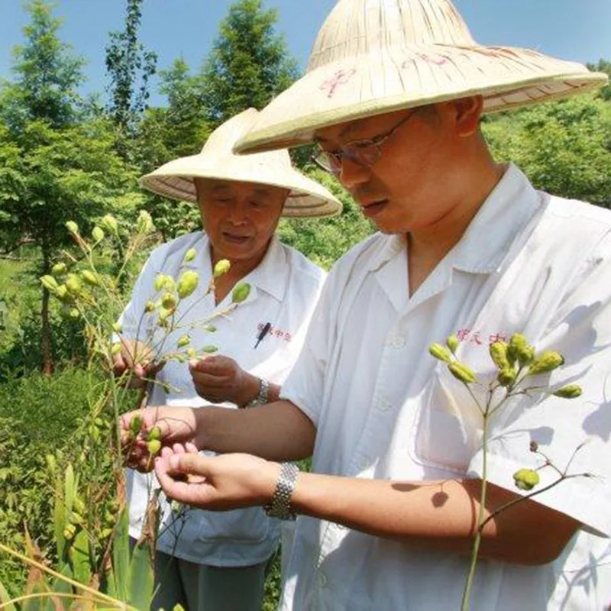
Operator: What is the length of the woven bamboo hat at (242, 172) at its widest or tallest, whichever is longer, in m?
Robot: 0.4 m
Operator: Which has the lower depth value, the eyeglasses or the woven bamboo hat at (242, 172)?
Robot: the eyeglasses
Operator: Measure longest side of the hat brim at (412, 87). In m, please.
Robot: 0.5 m
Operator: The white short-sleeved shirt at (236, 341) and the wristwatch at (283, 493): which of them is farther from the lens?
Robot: the white short-sleeved shirt
